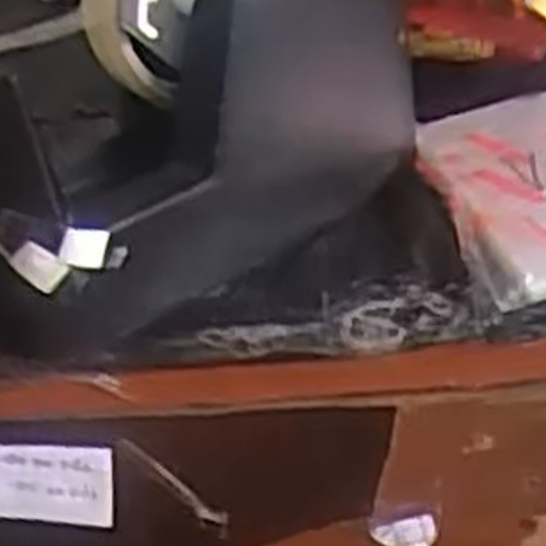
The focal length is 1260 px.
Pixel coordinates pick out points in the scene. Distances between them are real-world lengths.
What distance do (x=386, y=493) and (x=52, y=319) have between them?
0.141m

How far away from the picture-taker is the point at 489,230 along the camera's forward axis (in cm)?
44.7

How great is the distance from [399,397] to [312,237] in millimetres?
67

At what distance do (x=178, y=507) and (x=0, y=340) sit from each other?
9.6 centimetres

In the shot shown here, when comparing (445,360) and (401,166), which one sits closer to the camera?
(445,360)

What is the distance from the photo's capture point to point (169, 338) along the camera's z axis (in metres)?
0.424

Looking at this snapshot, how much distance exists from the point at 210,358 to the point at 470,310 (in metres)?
0.089

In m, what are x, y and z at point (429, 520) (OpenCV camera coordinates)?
(0.058, 0.091, 0.463)

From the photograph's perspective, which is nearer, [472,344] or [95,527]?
[472,344]

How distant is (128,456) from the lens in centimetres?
45.5

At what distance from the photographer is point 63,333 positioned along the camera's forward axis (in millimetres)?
414

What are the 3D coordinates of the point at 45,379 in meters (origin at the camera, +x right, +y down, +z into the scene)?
(-0.079, 0.037, 0.435)

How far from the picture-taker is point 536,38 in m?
0.479

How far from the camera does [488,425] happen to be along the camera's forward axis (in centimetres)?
44.5

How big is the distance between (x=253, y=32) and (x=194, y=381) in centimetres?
12.1

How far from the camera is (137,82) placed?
1.351ft

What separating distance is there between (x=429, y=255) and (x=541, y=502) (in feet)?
0.333

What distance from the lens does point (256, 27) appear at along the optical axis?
0.426 meters

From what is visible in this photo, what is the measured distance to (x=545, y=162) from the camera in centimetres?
47.3

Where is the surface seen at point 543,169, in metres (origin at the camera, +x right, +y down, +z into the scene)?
(0.101, -0.038, 0.470)
